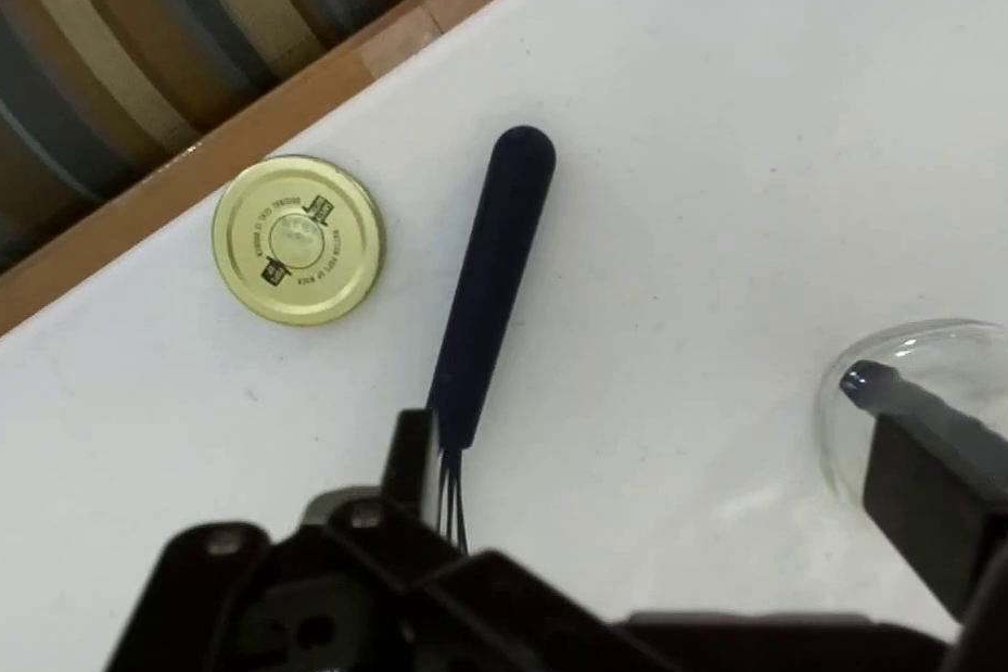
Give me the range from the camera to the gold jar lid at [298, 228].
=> About 31.1 centimeters.
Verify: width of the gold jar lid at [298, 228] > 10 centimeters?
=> no
